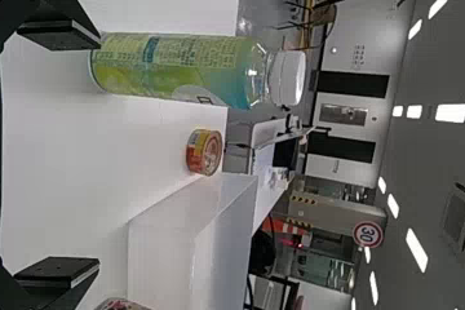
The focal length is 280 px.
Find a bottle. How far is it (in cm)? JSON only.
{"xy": [200, 69], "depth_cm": 21.1}
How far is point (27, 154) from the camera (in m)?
0.211
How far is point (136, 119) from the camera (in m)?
0.320
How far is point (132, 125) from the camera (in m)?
0.315
